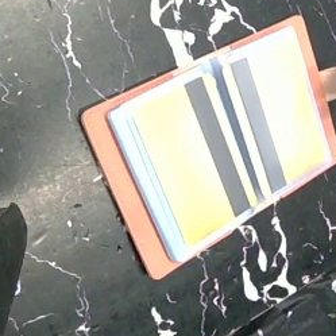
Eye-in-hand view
Tell me how far it is between the card holder located at (149, 255) and the surface at (306, 150).
Just about 12.4 centimeters.
Distance of the surface at (199, 20) from camera < 53 centimeters? (Y/N)
Y.
between the card holder located at (149, 255) and the surface at (324, 255) which is further from camera
The surface at (324, 255) is further away.
Does the camera see the surface at (57, 107) from a shorter distance than the surface at (306, 150)? (Y/N)
Y.
From this vantage point, how far off is the surface at (27, 24)?
Roughly 26.0 centimeters from the viewpoint.
distance camera the surface at (294, 311)
The depth is 36.6 centimeters.
Taking depth into account, what's the distance between the surface at (57, 107) and the surface at (294, 311)?
That's roughly 21.6 centimeters.
Report the depth value at the surface at (131, 30).
28.5 centimeters or so.
